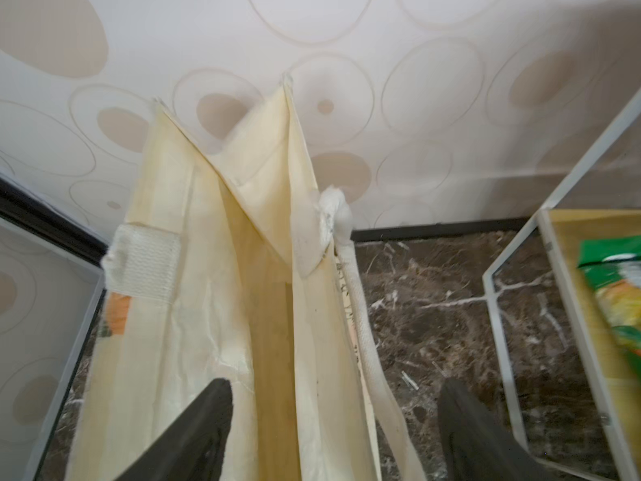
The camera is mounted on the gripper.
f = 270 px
What's the depth of the spot at pixel [632, 304] in this frame, in millimetres? Format: JSON
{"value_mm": 183}

What's the depth of the spot at pixel [474, 387] in this frame, in millimetres? Format: JSON
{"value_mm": 331}

What's the depth of the spot at pixel [514, 136] in this frame, in millimetres? Format: JSON
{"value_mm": 327}

What's the depth of the spot at pixel [76, 167] in this frame, in millimetres? Format: JSON
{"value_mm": 365}

What's the depth of the spot at pixel [192, 290] in this frame, in millimetres? Format: JSON
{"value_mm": 183}

What's the depth of the spot at pixel [600, 88] in this frame, in millimetres? Format: JSON
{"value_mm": 274}

